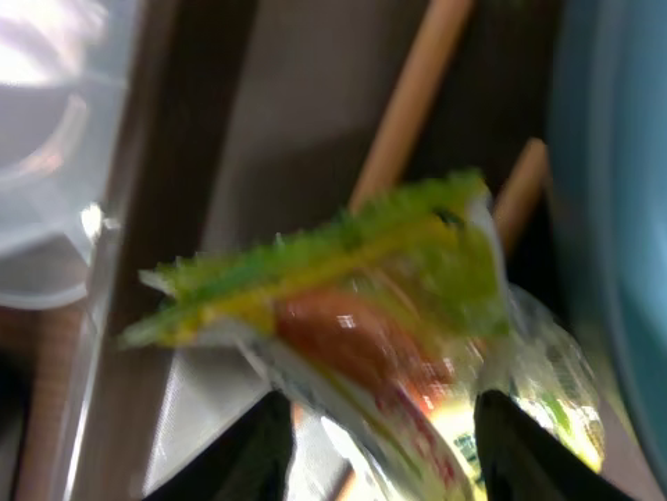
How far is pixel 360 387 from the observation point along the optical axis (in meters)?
0.078

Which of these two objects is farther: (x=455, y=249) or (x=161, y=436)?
(x=161, y=436)

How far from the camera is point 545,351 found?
8.6 centimetres

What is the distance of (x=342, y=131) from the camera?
97 mm

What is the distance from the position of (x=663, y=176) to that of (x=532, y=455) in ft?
0.240

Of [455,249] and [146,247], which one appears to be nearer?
[455,249]

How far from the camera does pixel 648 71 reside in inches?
3.60

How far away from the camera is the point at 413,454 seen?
82 millimetres

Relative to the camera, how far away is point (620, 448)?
116 mm

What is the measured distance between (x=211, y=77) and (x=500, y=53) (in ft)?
0.201

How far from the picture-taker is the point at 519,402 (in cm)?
8.5

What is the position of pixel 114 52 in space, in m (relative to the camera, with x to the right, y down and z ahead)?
(-0.043, -0.039, 0.093)

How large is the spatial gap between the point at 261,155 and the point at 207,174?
0.039 ft

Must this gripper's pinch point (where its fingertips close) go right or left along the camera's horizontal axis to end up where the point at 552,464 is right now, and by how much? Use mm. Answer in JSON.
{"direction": "right", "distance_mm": 21}

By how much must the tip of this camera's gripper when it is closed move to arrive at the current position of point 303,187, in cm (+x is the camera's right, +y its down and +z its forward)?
(-1.5, -4.8, 0.4)

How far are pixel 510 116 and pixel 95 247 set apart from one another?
0.094m

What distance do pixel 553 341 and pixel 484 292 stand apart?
0.024 meters

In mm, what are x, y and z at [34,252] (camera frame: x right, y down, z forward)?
(-63, 0, 101)

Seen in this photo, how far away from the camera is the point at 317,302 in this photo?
7.4cm

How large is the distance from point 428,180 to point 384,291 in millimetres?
36

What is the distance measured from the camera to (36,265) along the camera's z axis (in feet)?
0.333

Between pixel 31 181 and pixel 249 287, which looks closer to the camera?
pixel 249 287

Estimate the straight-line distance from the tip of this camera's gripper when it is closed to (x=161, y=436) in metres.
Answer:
0.052

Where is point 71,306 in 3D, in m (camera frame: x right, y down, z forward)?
(-0.057, 0.012, 0.104)
